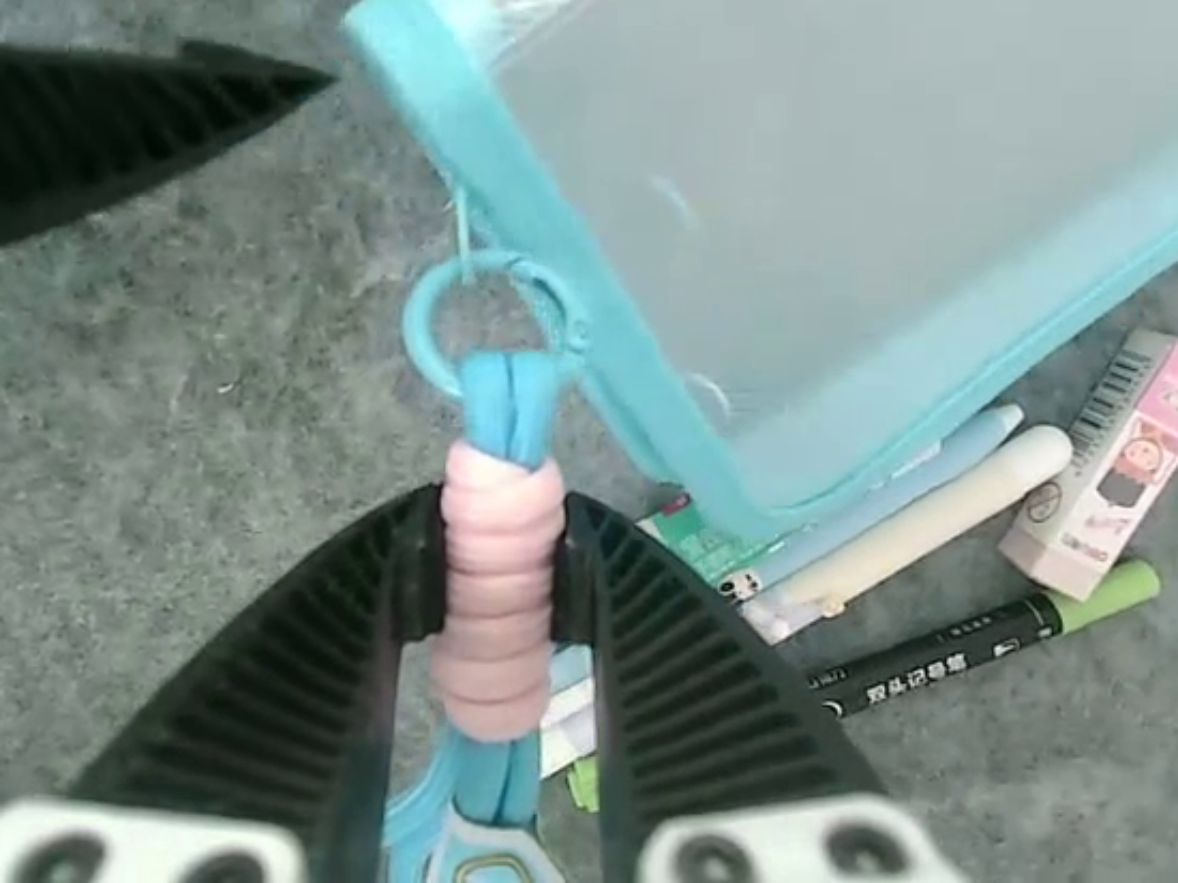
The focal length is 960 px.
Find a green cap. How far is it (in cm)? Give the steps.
Pixel: (1131, 584)
Opposite edges: (1058, 612), (1155, 573)
Size in the image = √((1155 − 1058)² + (612 − 573)²) = 105 px
Physical size ≈ 2.4 cm
Distance = focal length × physical size ÷ size in the image = 960 × 2.4 ÷ 105 = 21.9 cm
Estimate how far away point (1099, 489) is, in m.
0.212
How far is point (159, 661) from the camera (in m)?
0.212
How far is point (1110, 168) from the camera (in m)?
0.206
